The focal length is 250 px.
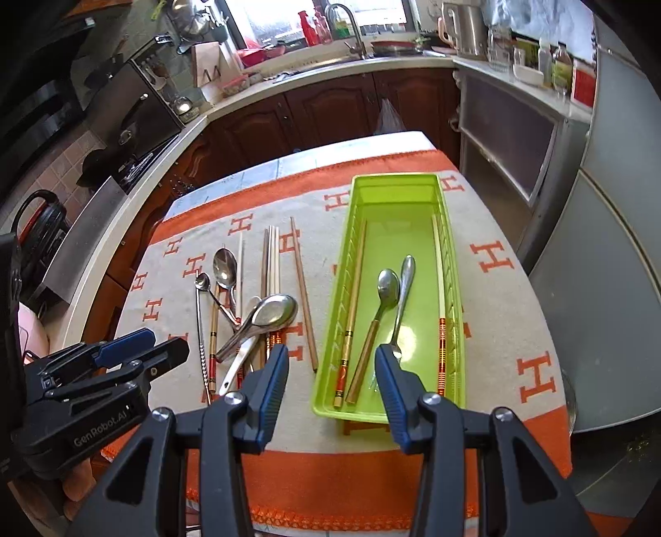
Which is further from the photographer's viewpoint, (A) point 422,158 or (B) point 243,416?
(A) point 422,158

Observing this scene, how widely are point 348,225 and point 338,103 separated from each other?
0.877m

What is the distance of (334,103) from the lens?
0.845 metres

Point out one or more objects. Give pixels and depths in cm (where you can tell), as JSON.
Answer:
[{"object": "lime-green tray", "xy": [396, 228], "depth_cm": 31.8}, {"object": "spoon", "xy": [386, 290], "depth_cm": 25.8}, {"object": "grey fridge", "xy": [611, 247]}]

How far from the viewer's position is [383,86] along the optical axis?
30.45 inches

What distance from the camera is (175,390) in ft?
0.875

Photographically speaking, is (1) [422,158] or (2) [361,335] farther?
(1) [422,158]

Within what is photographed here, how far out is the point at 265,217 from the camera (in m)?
0.404

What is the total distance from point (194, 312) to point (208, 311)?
2.9 cm

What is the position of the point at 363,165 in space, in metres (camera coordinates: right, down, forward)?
(0.059, -0.217, 0.421)

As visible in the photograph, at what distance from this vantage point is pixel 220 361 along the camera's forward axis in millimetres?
274

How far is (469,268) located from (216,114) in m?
1.111

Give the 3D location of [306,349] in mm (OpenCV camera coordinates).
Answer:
(-26, 68, 261)

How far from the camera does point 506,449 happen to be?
0.163 ft

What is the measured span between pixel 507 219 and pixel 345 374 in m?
0.874

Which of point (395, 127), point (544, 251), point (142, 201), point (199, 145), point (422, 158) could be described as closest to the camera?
point (422, 158)

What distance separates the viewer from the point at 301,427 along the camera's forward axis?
0.216 metres

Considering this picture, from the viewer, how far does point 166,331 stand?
0.326 meters
